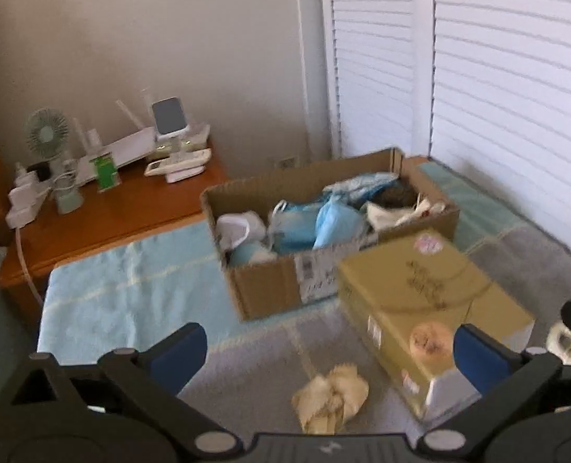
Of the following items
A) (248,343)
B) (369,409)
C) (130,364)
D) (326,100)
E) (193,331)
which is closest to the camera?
(130,364)

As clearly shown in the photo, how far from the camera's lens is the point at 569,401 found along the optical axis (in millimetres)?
69

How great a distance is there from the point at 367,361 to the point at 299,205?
205 mm

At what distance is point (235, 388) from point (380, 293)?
136mm

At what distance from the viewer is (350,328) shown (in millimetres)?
324

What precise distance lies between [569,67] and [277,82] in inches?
30.85

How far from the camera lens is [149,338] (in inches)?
13.50

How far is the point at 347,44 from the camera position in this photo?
2.713 feet

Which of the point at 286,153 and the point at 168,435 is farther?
the point at 286,153

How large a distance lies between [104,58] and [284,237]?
73.8 centimetres

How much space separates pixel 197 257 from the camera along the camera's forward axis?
1.429 feet

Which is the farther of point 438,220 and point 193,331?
point 438,220

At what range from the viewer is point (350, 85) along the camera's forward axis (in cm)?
87.5

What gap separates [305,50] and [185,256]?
72.3 cm

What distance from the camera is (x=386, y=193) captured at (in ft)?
1.324

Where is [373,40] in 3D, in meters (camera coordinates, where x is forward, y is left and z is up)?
(0.709, -0.171, 0.389)

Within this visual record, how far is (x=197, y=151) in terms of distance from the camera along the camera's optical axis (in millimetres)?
770

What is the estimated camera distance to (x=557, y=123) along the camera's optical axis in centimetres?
33.7

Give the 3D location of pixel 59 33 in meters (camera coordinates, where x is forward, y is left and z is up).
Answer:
(0.722, 0.550, 0.461)

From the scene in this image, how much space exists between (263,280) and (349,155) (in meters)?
0.746

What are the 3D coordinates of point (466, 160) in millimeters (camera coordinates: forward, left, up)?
(511, -258, 104)

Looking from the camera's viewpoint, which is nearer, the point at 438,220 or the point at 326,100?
the point at 438,220

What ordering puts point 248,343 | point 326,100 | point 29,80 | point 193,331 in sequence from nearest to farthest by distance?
point 193,331 < point 248,343 < point 29,80 < point 326,100
